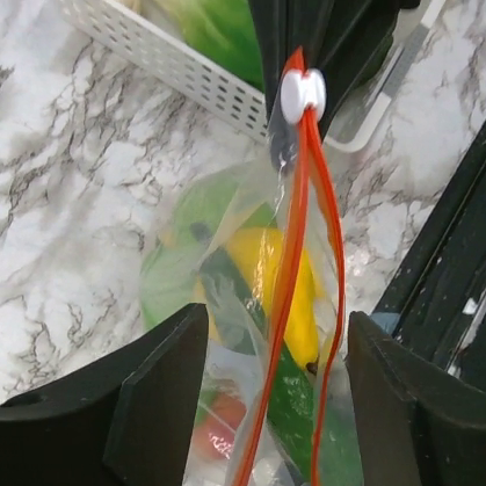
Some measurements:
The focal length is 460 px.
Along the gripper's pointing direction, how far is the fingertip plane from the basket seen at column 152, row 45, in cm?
27.7 cm
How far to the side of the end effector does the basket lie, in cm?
10.3 cm left
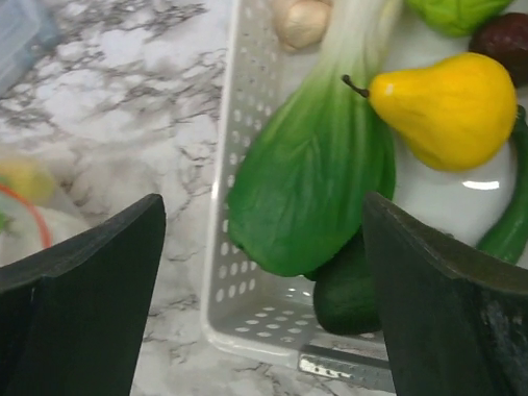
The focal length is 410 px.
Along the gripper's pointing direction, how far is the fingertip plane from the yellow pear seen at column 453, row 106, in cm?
8.5 cm
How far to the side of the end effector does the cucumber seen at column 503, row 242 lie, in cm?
14.4 cm right
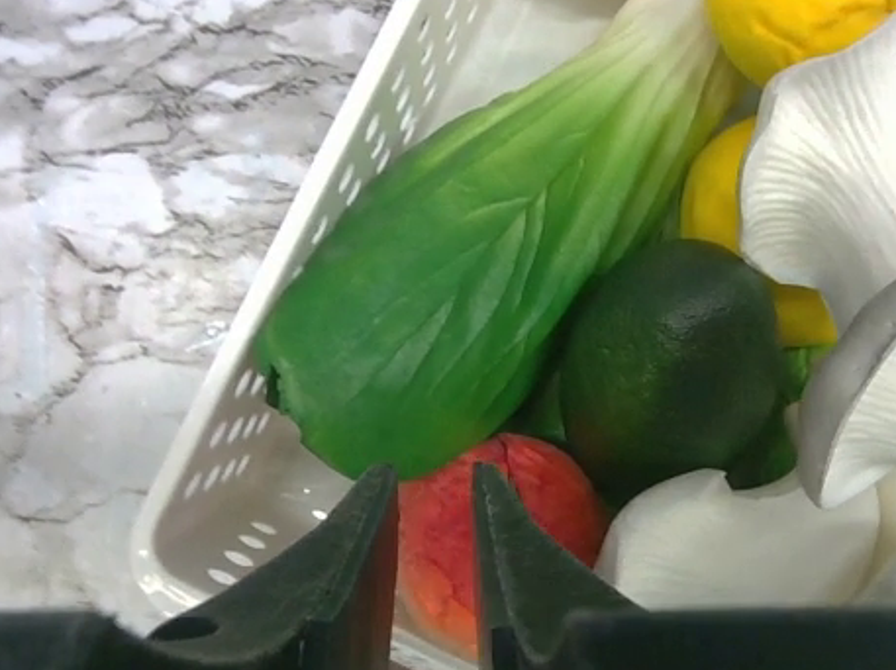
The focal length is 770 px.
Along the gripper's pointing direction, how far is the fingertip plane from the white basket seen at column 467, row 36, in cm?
17.2 cm
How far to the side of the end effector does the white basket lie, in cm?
0.8 cm right
